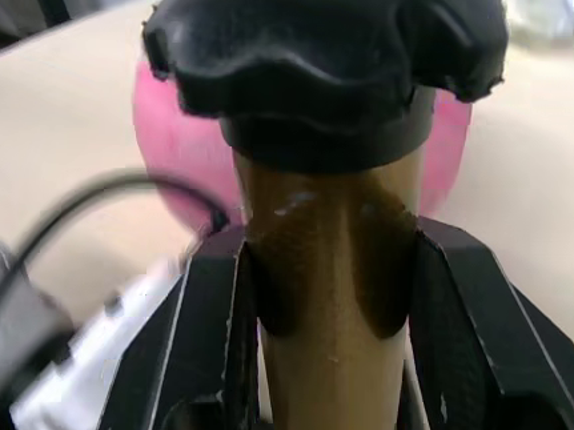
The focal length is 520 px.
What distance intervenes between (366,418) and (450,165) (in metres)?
0.164

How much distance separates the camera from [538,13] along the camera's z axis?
0.457 meters

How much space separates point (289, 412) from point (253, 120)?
0.204 ft

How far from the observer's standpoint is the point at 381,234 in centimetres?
7.7

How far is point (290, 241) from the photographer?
7.7cm

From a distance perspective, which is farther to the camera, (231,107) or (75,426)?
(75,426)

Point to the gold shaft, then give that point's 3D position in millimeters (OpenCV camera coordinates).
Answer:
(329,292), at (6, 12, 80)

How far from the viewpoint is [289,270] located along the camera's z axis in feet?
0.261

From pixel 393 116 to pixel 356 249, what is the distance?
2.1 cm

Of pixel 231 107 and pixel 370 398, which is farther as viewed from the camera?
pixel 370 398

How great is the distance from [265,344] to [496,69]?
59 millimetres

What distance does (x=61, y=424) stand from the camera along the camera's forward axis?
0.147 metres

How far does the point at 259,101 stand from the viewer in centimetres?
6.0

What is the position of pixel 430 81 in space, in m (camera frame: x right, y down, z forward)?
(0.018, -0.016, 0.064)

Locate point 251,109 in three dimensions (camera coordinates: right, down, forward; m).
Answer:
(-0.004, -0.012, 0.061)

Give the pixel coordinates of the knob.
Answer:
(324, 25)

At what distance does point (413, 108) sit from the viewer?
6.7 centimetres

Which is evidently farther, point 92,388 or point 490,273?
point 92,388

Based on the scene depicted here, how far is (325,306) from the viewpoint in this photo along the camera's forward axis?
0.082 m
